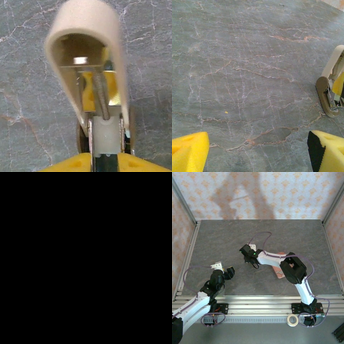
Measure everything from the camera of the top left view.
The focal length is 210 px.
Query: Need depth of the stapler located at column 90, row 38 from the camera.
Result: 2.5 inches, roughly.
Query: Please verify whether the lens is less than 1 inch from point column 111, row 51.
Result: no
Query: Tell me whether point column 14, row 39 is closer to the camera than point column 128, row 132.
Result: no
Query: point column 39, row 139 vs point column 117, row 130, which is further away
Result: The more distant is point column 39, row 139.
